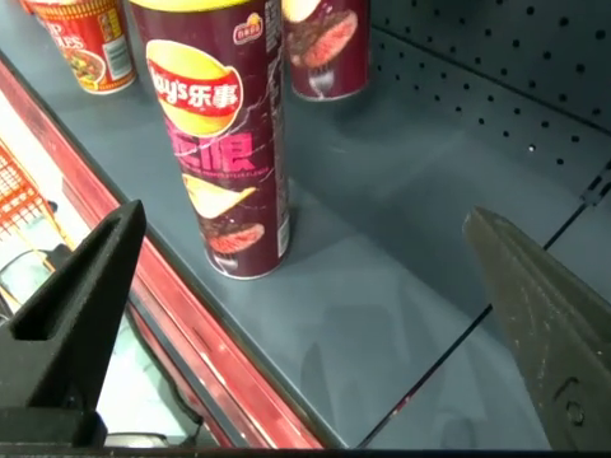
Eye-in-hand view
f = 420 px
From the lens, pixel (439,27) is about 37.8 centimeters away.
From the lens, pixel (588,192) is about 35.6 centimeters away.
From the lens, pixel (601,113) is about 32.4 centimeters away.
From the lens, pixel (597,365) is about 7.5 centimeters away.
From the lens, pixel (484,402) is about 26.2 centimeters away.
From the lens, pixel (560,290) is about 9.0 centimeters away.
